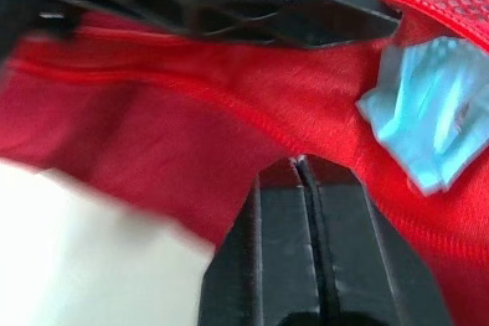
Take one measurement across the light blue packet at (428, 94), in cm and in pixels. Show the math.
True size ≈ 3.6 cm
Endpoints: (385, 52), (485, 148)
Apparent size = √((485 - 385)² + (148 - 52)²) = 139 px
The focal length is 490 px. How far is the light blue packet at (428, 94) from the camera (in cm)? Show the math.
Distance = focal length · true size / apparent size = 490 · 3.6 / 139 = 12.7 cm
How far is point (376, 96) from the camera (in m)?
0.129
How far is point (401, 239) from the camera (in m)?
0.066
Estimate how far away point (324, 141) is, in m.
0.129
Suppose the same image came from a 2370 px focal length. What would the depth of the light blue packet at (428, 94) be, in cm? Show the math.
Distance = focal length · true size / apparent size = 2370 · 3.6 / 139 = 61.4 cm
